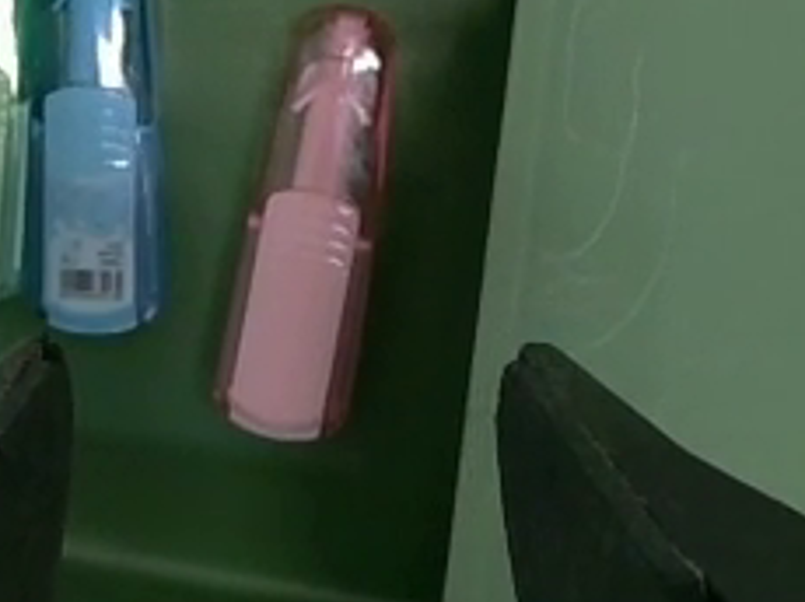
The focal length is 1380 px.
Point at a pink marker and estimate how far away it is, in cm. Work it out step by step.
Pixel: (309, 229)
Endpoints: (276, 435), (348, 7)
Apparent span = √((348 − 276)² + (435 − 7)²) = 434 px
Real span ≈ 8.4 cm
Distance from the camera = focal length × real span / apparent span = 1380 × 8.4 / 434 = 26.7 cm
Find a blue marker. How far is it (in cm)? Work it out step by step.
Pixel: (99, 117)
Endpoints: (43, 119), (155, 119)
Apparent span = 155 − 43 = 112 px
Real span ≈ 2.2 cm
Distance from the camera = focal length × real span / apparent span = 1380 × 2.2 / 112 = 27.1 cm
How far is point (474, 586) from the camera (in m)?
0.211
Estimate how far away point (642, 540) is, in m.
0.090
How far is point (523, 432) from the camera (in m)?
0.132
